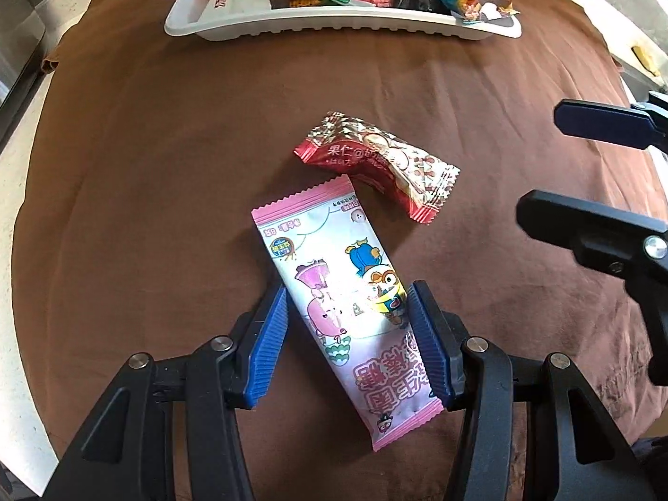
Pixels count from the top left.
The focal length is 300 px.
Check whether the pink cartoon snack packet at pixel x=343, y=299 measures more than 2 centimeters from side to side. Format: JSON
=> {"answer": true}
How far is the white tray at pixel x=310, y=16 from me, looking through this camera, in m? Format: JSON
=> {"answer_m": 0.150}
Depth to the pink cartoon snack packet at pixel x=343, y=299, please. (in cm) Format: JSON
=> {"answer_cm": 10.9}
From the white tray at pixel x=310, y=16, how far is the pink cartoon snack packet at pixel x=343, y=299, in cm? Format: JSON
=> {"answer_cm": 16.2}
